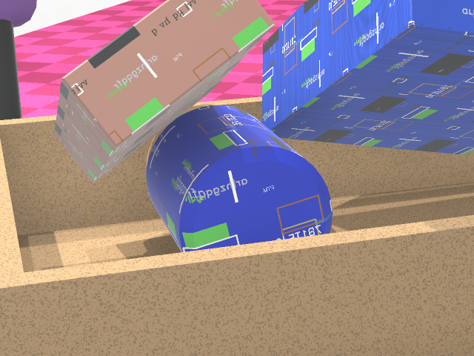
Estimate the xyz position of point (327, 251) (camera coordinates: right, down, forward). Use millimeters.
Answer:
(37, 30, 400)

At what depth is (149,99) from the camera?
1.361 ft

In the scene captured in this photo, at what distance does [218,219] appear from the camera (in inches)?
19.67

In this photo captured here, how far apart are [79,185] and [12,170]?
0.043 metres

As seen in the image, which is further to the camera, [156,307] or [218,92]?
[218,92]

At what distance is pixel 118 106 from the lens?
1.352ft

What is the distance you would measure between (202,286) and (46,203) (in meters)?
0.255

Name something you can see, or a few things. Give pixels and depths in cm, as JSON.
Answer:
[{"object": "box", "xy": [152, 77], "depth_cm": 41.6}]

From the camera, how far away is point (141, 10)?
1.566 metres

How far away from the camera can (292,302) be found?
0.403 meters

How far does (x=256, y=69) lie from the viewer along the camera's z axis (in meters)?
1.103

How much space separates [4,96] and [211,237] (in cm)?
29.0

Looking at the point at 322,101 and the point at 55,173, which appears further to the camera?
the point at 55,173

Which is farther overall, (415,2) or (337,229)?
(337,229)

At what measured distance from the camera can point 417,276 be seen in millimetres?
415

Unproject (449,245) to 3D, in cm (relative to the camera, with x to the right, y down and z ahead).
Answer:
(8.9, 2.8, 41.5)

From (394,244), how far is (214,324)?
8.1 cm

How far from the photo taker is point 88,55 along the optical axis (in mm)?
1211
